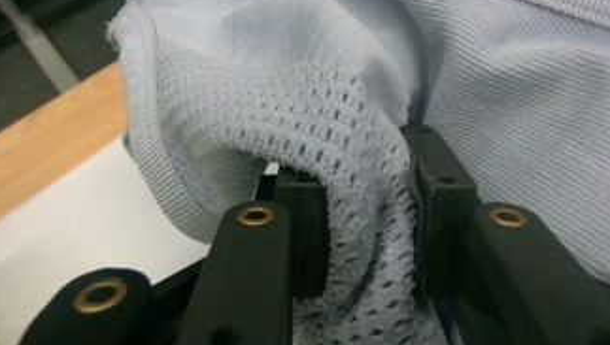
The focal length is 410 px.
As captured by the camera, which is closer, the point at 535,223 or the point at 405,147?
the point at 535,223

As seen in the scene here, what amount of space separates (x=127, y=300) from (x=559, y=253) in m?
0.069

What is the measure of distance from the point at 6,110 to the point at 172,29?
4.841 ft

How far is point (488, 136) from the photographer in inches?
4.38

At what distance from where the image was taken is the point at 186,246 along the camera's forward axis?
0.242 meters

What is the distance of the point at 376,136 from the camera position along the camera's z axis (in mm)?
93

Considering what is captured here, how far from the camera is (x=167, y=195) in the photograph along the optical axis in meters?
0.119

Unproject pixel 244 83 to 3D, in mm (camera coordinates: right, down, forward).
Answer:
(-15, -22, 104)

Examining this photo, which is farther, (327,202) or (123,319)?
(327,202)

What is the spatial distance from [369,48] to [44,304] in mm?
231

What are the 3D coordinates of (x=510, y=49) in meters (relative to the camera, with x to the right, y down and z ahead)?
(0.053, -0.032, 0.103)

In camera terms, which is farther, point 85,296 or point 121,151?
point 121,151

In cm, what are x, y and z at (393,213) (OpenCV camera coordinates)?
(2.1, 1.0, 9.3)

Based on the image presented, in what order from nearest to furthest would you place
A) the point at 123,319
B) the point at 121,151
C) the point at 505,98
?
the point at 123,319 → the point at 505,98 → the point at 121,151

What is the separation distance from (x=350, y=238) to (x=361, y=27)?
5.3cm

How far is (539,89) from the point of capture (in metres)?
0.100

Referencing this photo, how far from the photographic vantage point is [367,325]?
8.9cm

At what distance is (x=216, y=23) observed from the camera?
12.7 cm

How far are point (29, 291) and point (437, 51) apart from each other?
248 mm

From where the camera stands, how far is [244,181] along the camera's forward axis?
11.2 centimetres

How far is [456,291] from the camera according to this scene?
0.275 feet

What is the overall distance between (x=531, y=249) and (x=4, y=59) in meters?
1.774

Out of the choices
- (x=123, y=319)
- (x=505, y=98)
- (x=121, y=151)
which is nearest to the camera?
(x=123, y=319)
